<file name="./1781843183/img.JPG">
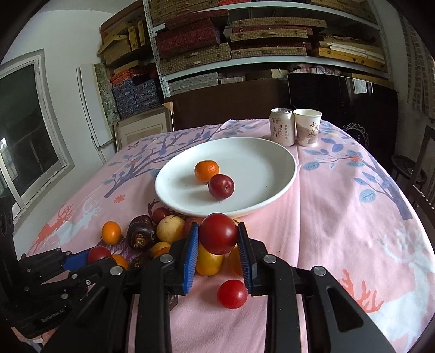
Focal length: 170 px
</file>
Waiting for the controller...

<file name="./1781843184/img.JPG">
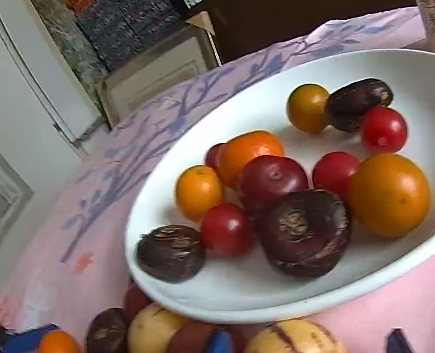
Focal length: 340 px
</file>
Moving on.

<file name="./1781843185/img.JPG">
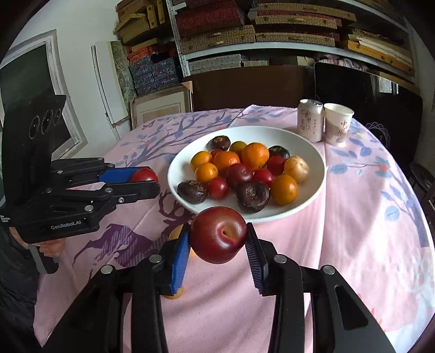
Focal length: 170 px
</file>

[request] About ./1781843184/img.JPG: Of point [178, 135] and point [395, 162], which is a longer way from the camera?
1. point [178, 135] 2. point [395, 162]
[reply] 1. point [178, 135]
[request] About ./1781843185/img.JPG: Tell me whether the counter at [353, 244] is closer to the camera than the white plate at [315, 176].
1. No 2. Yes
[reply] 2. Yes
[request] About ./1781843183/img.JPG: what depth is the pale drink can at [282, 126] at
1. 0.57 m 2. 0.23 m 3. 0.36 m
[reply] 3. 0.36 m
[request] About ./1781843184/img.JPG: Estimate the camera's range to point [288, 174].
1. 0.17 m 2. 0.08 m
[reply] 1. 0.17 m
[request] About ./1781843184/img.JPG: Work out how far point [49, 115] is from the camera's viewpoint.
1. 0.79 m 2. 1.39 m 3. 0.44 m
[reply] 2. 1.39 m
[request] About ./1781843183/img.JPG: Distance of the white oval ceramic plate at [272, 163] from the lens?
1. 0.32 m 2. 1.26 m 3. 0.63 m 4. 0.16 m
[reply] 1. 0.32 m
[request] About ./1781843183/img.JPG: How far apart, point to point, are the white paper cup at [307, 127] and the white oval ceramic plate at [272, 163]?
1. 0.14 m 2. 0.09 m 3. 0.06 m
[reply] 1. 0.14 m
